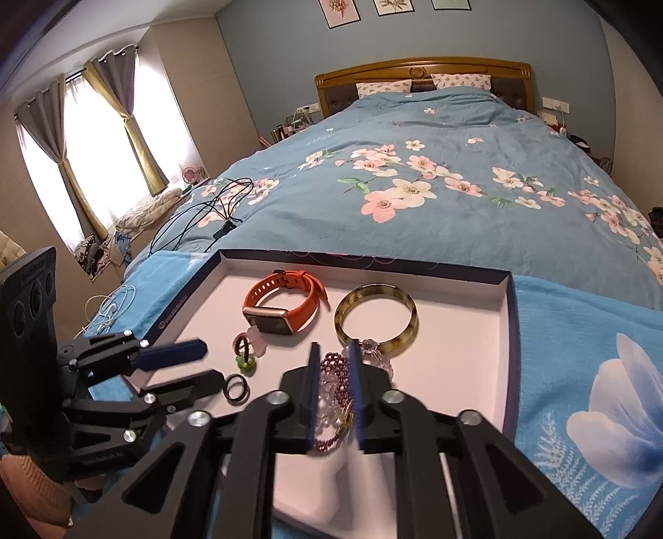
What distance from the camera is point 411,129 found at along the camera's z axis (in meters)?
0.794

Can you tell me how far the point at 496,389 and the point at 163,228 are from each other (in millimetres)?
1101

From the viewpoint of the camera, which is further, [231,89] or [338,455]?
[231,89]

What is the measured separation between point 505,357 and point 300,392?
0.130 meters

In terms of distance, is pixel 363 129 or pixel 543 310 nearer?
pixel 543 310

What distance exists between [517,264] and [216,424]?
14.52 inches

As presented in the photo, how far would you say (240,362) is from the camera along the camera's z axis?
183mm

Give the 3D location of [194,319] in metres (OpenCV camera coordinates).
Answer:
(-0.151, 0.035, 0.248)

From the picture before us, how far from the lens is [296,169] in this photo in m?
0.777

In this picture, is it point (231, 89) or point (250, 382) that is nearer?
point (250, 382)

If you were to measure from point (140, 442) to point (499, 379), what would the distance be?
20.3 centimetres

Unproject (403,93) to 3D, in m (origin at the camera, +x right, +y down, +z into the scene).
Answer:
(0.502, -1.369, 1.365)

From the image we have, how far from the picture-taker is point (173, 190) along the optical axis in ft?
6.020

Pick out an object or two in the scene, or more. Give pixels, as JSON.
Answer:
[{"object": "purple beaded bracelet", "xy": [333, 370]}]

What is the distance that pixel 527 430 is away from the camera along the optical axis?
3.92 inches

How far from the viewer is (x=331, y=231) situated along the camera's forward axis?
0.416 meters

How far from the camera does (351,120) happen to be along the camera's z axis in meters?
1.271

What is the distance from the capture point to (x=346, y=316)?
7.85 inches
